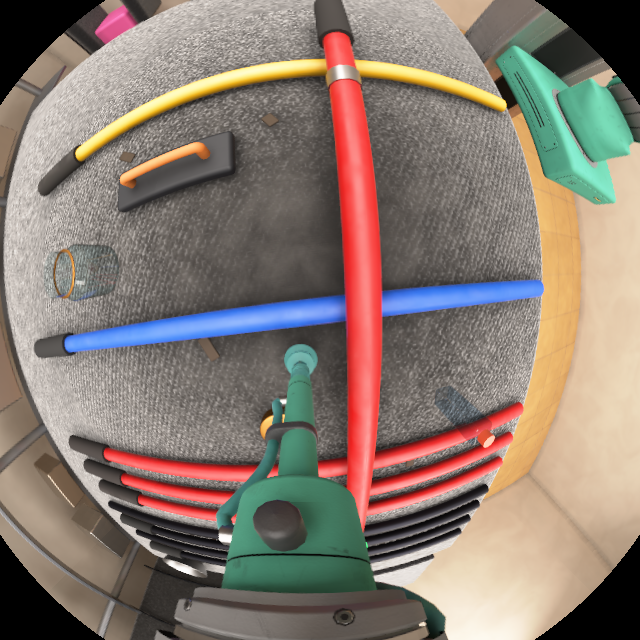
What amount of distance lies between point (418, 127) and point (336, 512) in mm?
347

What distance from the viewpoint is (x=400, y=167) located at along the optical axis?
21.0cm

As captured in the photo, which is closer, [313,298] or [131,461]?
[313,298]

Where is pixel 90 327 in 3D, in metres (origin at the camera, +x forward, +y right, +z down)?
(0.223, -0.339, 0.011)

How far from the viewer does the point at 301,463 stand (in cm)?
8.3

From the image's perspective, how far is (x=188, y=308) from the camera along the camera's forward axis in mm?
230

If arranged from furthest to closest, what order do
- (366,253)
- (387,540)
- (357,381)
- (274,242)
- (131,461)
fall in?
(387,540) > (131,461) > (274,242) > (357,381) > (366,253)

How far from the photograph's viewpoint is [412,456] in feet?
0.869

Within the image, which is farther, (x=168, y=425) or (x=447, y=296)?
(x=168, y=425)

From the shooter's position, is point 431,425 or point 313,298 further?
point 431,425

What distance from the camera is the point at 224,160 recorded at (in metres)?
0.182

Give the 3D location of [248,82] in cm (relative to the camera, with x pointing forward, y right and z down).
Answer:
(16.3, -8.5, -28.4)

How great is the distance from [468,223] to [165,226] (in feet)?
1.175

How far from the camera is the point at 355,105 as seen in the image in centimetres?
14.3

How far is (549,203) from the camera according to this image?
0.902 m

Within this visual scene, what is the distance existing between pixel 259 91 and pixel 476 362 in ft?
1.489

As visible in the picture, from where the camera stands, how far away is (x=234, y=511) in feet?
0.210

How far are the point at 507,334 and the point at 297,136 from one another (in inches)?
14.93

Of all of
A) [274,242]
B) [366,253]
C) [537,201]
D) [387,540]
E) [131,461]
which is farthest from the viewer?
[537,201]

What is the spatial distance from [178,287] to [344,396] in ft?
0.752

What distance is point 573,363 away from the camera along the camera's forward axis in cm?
117.8

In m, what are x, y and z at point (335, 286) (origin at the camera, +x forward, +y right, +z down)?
(0.236, 0.016, -0.034)

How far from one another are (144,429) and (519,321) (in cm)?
60.3
